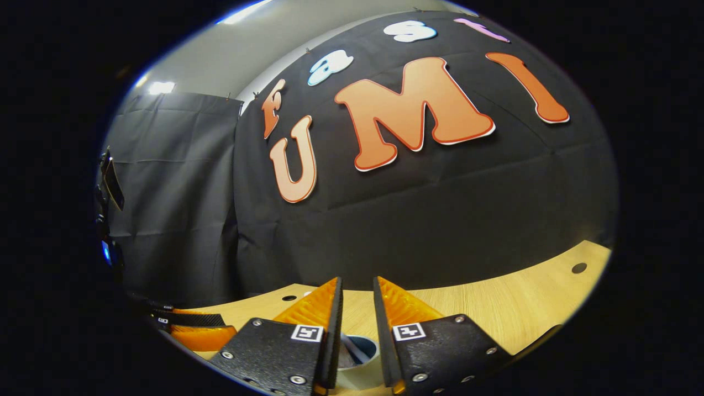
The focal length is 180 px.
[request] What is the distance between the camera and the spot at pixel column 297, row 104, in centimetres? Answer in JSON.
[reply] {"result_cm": 62.1}
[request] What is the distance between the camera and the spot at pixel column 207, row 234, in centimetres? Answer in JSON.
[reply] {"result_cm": 70.9}
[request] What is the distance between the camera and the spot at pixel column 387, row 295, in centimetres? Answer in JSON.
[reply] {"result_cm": 10.6}
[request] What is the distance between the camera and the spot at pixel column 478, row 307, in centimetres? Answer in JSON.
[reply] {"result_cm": 19.0}
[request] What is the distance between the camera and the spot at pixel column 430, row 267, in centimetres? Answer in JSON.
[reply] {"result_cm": 35.1}
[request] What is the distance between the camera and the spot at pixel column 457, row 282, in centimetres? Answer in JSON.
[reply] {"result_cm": 31.0}
